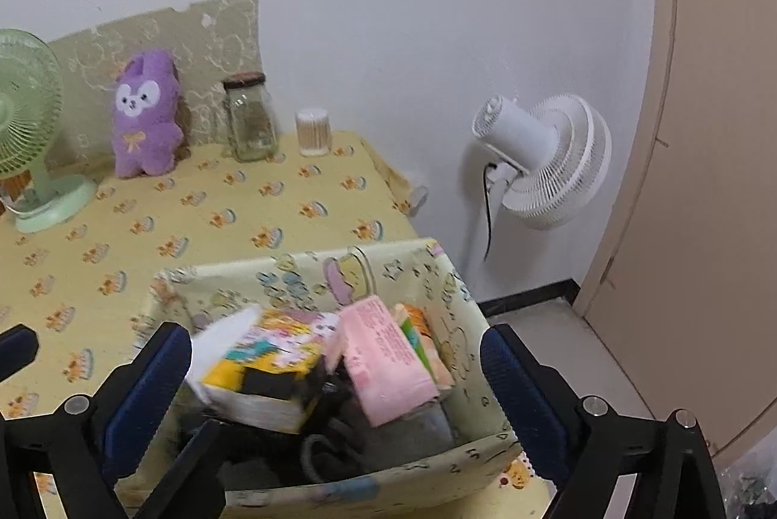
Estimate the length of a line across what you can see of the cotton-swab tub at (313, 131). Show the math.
Physical span ≈ 7.9 cm
Edge pixels: (310, 109), (316, 155)
Apparent span = √((316 - 310)² + (155 - 109)²) = 46 px
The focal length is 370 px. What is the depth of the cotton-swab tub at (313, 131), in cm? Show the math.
Depth = focal length × physical span / apparent span = 370 × 7.9 / 46 = 63.5 cm
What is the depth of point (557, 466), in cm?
5.6
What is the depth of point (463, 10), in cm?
63.3
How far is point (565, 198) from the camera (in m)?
0.561
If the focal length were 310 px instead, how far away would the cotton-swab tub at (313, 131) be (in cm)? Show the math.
Depth = focal length × physical span / apparent span = 310 × 7.9 / 46 = 53.2 cm
